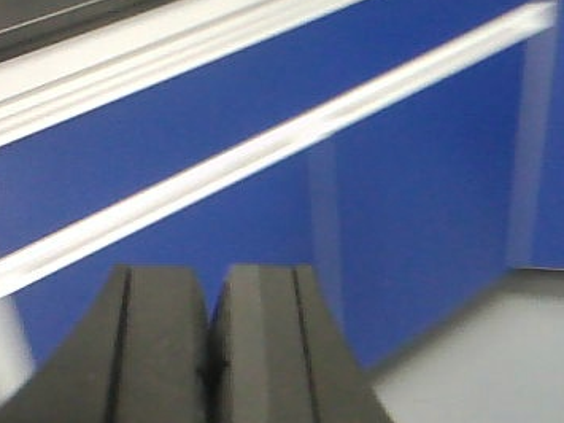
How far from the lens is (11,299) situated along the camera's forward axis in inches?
30.11

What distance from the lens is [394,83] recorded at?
0.918 meters

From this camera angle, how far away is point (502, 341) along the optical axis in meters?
1.442

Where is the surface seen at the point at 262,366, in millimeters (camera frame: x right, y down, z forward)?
(-2, 18, 95)

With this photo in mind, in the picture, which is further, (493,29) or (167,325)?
(493,29)

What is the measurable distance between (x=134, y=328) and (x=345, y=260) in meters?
0.955

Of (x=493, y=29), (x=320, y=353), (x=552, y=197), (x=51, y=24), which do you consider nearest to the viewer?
(x=320, y=353)

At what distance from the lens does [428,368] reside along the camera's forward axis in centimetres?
140.9

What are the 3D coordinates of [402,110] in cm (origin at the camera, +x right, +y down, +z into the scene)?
(14.5, -12.2, 95.1)

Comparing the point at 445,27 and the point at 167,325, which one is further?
the point at 445,27

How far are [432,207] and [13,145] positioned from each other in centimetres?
63.6

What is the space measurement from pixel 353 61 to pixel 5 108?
0.391m

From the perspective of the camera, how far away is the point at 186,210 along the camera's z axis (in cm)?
81.9

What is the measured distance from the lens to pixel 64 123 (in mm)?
666

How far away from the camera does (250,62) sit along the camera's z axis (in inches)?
29.97

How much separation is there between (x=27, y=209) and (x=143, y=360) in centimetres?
63.3

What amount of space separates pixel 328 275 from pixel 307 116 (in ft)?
0.976

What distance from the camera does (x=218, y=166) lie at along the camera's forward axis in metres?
0.813

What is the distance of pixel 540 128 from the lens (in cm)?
117.6

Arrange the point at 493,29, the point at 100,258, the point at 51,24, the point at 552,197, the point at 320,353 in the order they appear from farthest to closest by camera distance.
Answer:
the point at 552,197 → the point at 493,29 → the point at 100,258 → the point at 51,24 → the point at 320,353

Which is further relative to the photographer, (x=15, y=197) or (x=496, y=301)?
(x=496, y=301)

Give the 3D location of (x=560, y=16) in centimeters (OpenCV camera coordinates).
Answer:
(36.3, -25.6, 104.4)

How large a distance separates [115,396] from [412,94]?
893 mm
